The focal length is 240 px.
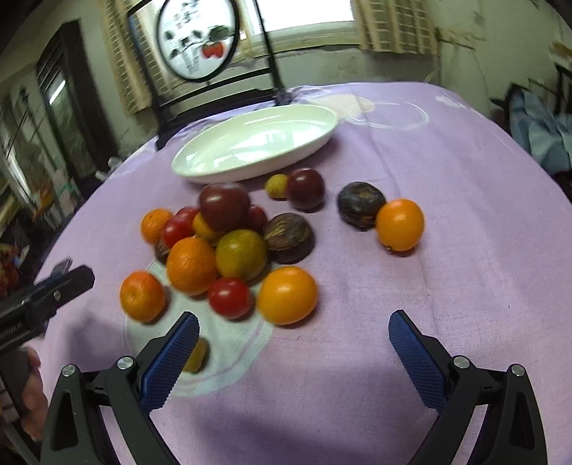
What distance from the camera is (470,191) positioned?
18.5 cm

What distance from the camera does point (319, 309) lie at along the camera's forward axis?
0.483 ft

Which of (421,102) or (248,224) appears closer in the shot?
(248,224)

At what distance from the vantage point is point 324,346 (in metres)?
0.128

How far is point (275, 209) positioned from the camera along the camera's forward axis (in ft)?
0.765

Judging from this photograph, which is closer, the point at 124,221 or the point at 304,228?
the point at 304,228

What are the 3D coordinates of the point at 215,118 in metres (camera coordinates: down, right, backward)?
(-0.306, -0.191, -0.559)

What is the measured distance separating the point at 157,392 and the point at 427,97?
0.593 meters

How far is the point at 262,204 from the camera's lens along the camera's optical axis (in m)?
0.243

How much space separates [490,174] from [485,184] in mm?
28

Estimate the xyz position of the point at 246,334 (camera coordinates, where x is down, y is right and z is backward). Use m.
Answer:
(0.068, -0.027, -0.146)

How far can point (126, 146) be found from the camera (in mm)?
1330

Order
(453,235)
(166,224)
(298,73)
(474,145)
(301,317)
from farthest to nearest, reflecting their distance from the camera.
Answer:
1. (298,73)
2. (474,145)
3. (166,224)
4. (453,235)
5. (301,317)

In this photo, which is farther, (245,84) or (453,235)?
(245,84)

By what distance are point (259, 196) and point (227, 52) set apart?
399 mm

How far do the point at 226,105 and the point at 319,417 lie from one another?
0.622m

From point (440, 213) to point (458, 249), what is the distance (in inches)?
1.67

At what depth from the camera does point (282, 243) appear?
174 mm

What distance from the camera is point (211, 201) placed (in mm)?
161

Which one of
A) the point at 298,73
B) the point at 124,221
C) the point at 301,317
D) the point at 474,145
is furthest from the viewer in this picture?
the point at 298,73

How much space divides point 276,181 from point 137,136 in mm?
1577

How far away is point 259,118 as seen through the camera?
41.3 centimetres

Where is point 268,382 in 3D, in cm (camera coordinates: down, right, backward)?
(8.8, -1.1, -11.8)
